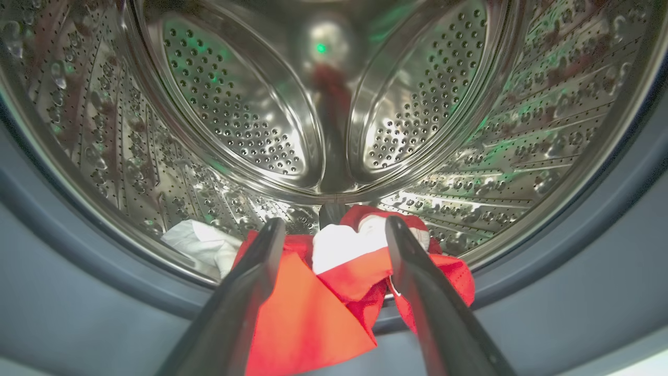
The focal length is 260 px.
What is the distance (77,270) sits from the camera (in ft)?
0.468

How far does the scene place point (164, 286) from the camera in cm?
17.8

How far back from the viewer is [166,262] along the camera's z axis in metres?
0.185

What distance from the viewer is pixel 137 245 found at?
18.2 centimetres

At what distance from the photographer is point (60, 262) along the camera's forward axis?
0.448ft

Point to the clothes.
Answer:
[308,313]

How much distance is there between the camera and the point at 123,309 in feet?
0.491

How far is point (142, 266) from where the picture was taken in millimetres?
178

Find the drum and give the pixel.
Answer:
(235, 115)

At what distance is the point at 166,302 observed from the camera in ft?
0.562
